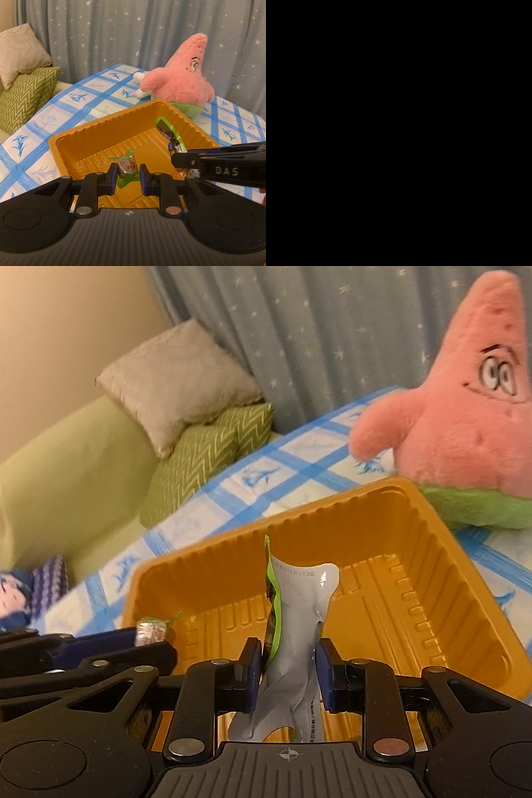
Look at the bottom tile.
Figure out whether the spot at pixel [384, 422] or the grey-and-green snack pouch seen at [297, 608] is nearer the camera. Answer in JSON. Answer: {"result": "grey-and-green snack pouch seen at [297, 608]"}
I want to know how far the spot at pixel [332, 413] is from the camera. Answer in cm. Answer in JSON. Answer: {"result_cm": 60.7}
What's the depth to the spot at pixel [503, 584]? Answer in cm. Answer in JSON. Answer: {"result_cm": 24.8}
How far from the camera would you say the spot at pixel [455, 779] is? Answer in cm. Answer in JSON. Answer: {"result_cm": 4.0}
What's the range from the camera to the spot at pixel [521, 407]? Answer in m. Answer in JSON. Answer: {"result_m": 0.216}
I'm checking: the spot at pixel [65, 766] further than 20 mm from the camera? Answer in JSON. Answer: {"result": true}
